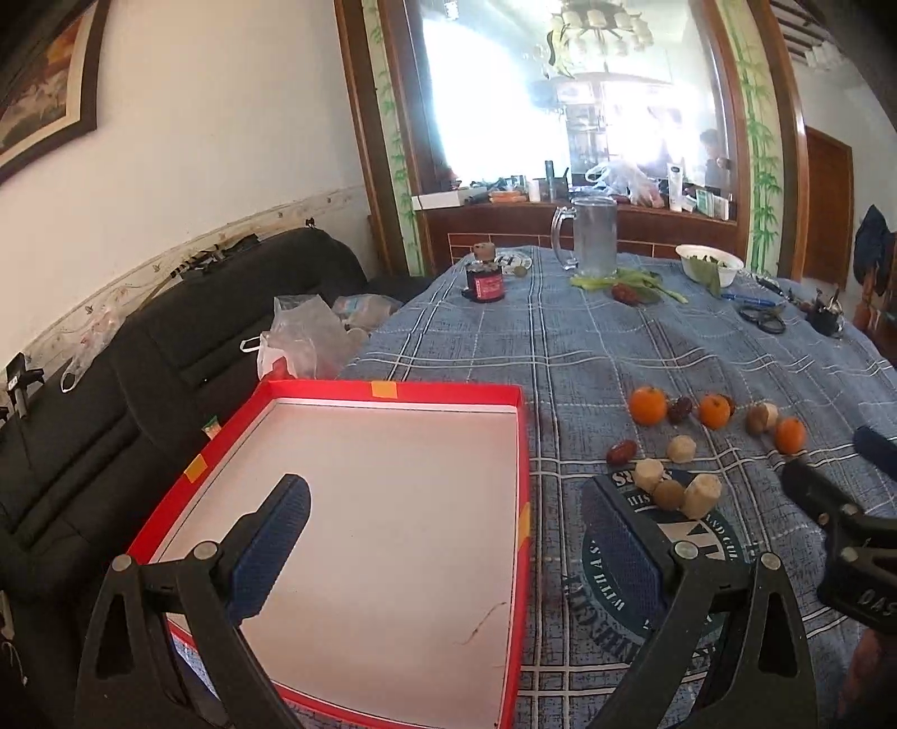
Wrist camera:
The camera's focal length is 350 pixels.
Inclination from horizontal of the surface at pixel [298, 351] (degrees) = 66 degrees
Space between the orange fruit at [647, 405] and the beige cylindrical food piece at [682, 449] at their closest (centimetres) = 2.8 cm
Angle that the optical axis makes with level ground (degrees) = 31 degrees
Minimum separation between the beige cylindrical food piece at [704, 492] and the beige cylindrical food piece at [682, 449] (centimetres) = 3.6 cm
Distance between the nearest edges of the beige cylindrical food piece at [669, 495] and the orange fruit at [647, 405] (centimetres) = 7.2 cm
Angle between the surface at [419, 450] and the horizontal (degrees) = 3 degrees
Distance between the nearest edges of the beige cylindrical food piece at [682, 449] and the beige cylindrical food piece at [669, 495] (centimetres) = 3.5 cm
